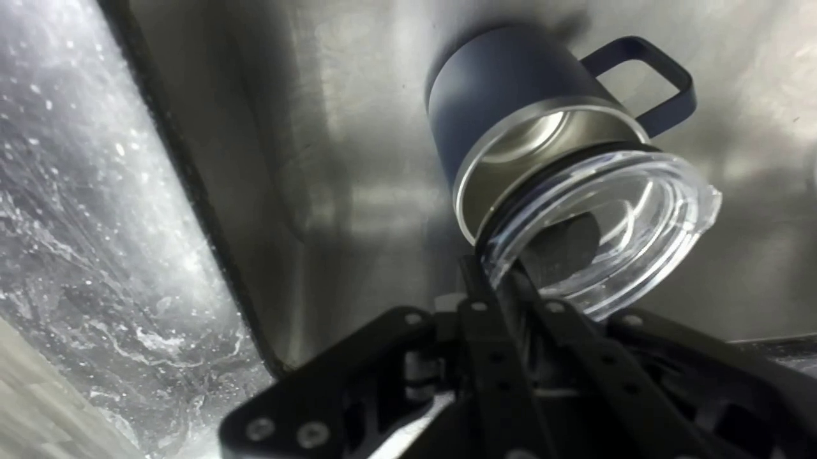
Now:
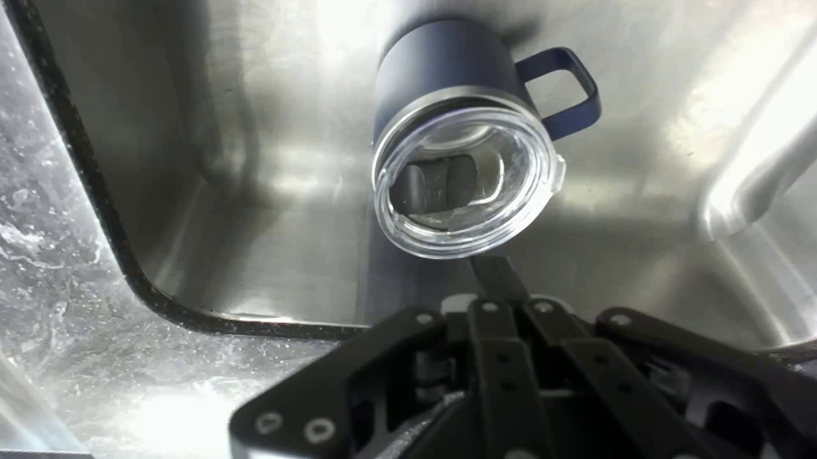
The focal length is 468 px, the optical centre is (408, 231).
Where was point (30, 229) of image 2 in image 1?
[172, 334]
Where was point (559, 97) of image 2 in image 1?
[647, 92]
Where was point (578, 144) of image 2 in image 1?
[669, 135]
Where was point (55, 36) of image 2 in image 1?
[191, 140]
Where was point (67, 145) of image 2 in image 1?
[212, 247]
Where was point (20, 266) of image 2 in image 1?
[160, 370]
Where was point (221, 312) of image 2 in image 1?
hidden
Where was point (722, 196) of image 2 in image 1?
out of view
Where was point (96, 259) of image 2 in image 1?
[235, 350]
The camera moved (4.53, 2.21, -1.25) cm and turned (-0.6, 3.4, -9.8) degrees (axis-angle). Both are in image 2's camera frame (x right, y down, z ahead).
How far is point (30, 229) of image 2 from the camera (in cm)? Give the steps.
Match in image 1: (172, 334)
Lens distortion: small
Without the rotation = (172, 334) rotated by (0.6, -3.4, 9.8) degrees = (122, 287)
Shift in x = 122 − 30 = 92 px
Pixels from centre = 122 − 408 = -286 px
Depth = (focal length × move right − pixels from centre × move ahead) ÷ shift = (468 × 4.53 − (-286) × (-1.25)) ÷ 92 = (2120.04 − 357.5) ÷ 92 = 1762.54 ÷ 92 = 19.2 cm
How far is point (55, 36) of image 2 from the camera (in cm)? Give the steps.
Match in image 1: (191, 140)
Lens distortion: small
Without the rotation = (191, 140) rotated by (0.6, -3.4, 9.8) degrees = (176, 93)
Shift in x = 176 − 55 = 121 px
Pixels from centre = 176 − 408 = -232 px
Depth = (focal length × move right − pixels from centre × move ahead) ÷ shift = (468 × 4.53 − (-232) × (-1.25)) ÷ 121 = (2120.04 − 290) ÷ 121 = 1830.04 ÷ 121 = 15.1 cm
